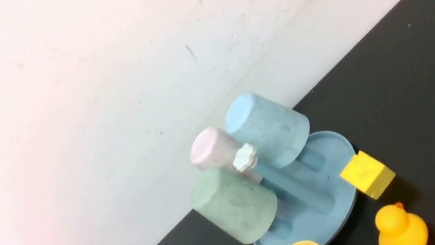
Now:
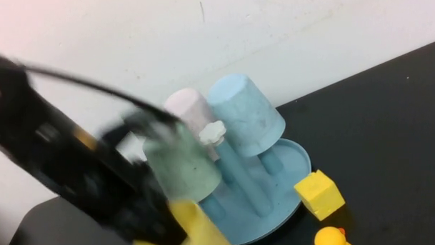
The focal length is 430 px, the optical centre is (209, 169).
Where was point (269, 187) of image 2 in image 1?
[318, 184]
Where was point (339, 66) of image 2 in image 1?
[339, 41]
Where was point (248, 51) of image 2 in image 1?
[247, 66]
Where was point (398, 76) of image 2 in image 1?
[400, 26]
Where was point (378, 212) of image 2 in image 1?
[431, 170]
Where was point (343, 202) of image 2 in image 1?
[394, 174]
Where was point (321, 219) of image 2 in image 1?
[376, 198]
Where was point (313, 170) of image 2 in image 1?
[355, 150]
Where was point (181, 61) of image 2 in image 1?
[192, 101]
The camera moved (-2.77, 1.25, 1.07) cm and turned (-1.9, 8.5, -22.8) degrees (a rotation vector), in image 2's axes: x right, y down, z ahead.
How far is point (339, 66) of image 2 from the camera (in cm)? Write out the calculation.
In image 1: (339, 41)
Lens distortion: small
With the camera's turn undone = (339, 41) rotated by (1.9, -8.5, 22.8) degrees = (315, 78)
Shift in x = 315 - 339 = -24 px
Pixels from centre = 315 - 209 = 106 px
Depth = (focal length × move right - pixels from centre × move ahead) / shift = (430 × (-2.77) - 106 × 1.07) / (-24) = (-1191.1 - 113.42) / (-24) = -1304.52 / (-24) = 54.4 cm
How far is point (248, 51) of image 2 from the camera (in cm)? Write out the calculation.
In image 1: (247, 66)
Lens distortion: small
With the camera's turn undone = (247, 66) rotated by (1.9, -8.5, 22.8) degrees = (225, 62)
Shift in x = 225 - 248 = -23 px
Pixels from centre = 225 - 209 = 16 px
Depth = (focal length × move right - pixels from centre × move ahead) / shift = (430 × (-2.77) - 16 × 1.07) / (-23) = (-1191.1 - 17.12) / (-23) = -1208.22 / (-23) = 52.5 cm
